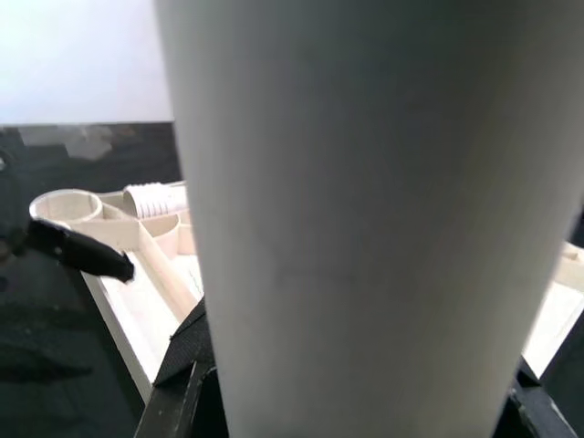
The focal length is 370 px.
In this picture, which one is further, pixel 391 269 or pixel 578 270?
pixel 578 270

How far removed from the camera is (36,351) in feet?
0.794

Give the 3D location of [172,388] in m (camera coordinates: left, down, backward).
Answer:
(0.020, 0.030, -0.063)

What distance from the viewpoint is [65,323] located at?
26.2cm

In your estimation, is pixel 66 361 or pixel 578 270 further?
pixel 578 270

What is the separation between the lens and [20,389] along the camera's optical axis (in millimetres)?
221

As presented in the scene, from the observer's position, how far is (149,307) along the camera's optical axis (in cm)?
27.2

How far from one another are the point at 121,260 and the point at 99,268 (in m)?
0.015

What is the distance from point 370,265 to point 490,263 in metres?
0.016

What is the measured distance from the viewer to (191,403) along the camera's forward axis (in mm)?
60

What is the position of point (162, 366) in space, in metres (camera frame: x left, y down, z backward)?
(0.024, 0.028, -0.067)

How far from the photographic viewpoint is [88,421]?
0.695 feet

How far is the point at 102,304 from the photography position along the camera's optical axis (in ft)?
0.904

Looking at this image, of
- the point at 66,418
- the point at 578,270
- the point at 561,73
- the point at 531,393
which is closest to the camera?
the point at 561,73

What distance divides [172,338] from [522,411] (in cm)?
6.3

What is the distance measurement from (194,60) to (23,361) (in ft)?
0.895

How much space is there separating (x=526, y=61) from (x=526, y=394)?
5.5cm

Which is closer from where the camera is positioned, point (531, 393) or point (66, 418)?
point (531, 393)

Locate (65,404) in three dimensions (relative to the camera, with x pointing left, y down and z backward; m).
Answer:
(0.134, 0.112, -0.218)

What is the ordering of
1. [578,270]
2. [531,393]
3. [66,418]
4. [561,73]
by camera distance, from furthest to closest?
[578,270]
[66,418]
[531,393]
[561,73]

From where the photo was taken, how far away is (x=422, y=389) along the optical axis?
0.184ft

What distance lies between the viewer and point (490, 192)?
1.71 inches
